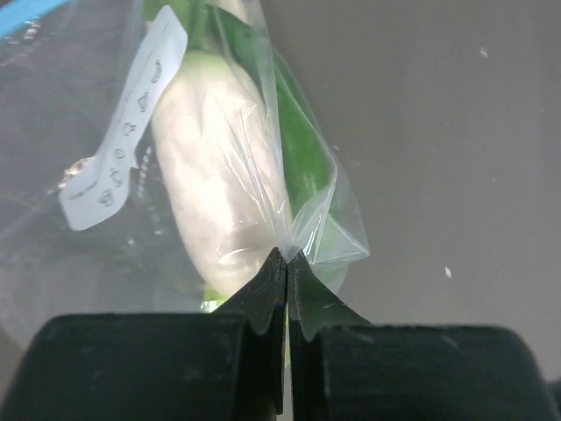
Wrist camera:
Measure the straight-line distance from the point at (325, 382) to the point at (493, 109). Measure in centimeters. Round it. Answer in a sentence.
The point at (493, 109) lies at a distance from the point at (325, 382) of about 33 cm.
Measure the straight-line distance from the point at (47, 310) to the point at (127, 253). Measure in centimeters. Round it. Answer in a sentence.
The point at (127, 253) lies at a distance from the point at (47, 310) of about 6 cm.
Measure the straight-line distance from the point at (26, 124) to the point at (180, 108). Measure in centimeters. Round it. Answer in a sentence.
The point at (180, 108) lies at a distance from the point at (26, 124) of about 9 cm.
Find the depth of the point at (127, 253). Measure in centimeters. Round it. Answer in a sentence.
Relative to the camera, the point at (127, 253) sits at a depth of 23 cm.
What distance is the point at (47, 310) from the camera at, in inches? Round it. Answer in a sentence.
Along the camera's viewing axis, the point at (47, 310) is 8 in out.
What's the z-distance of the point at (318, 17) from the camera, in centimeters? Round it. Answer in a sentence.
In camera coordinates, the point at (318, 17) has a depth of 25 cm.
